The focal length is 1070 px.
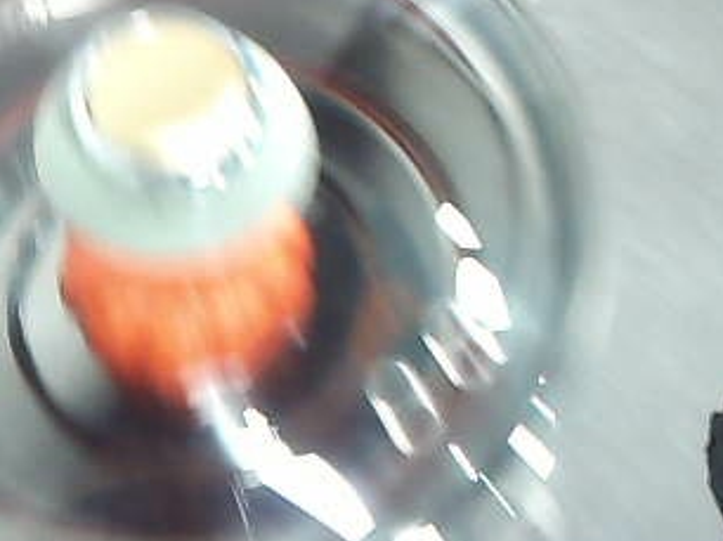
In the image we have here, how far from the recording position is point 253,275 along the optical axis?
1.070 ft

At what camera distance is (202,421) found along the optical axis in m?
0.401

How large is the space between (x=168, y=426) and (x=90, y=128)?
0.538 ft

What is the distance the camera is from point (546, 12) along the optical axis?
50.7 cm

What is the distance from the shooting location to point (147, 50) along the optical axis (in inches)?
10.39

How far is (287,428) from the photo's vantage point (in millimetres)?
409

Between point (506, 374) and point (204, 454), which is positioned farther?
point (204, 454)

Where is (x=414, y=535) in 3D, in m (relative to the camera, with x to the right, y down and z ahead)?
(0.015, 0.074, 0.305)

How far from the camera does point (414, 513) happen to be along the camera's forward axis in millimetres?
292

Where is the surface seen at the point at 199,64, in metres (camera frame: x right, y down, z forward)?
(-0.040, -0.051, 0.264)

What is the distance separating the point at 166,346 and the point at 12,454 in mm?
92

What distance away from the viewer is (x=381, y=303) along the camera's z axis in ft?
1.388

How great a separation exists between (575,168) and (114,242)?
14.4cm

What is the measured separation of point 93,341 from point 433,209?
13.4cm

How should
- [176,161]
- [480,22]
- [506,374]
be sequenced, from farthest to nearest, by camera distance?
[480,22]
[506,374]
[176,161]

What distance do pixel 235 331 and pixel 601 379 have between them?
177mm

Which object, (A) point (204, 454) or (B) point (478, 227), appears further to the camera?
(A) point (204, 454)

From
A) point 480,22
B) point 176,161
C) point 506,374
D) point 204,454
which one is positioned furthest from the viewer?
point 204,454

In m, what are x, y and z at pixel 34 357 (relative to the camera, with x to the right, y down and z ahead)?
(-0.121, 0.032, 0.398)

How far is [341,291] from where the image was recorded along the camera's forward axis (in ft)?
1.394

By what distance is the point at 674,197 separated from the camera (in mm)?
480

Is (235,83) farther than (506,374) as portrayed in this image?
No

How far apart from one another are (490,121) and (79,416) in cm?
18.2
